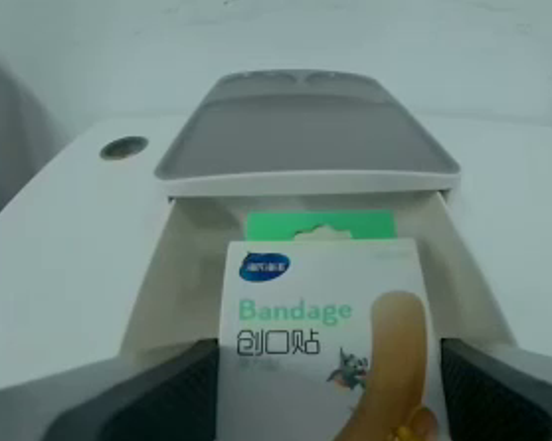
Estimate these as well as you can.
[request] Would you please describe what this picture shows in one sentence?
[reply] A gripper with dark fingers holds a white bandage package with a green top, printed with a large bandage and a cartoon character, in front of an open, light-coloured container with a grey top on a white surface.
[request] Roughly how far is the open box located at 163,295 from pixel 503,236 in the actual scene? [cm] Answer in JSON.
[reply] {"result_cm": 28.8}
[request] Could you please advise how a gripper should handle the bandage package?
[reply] Hold it by its two side edges with a gentle grip so that the packaging isn't crushed.
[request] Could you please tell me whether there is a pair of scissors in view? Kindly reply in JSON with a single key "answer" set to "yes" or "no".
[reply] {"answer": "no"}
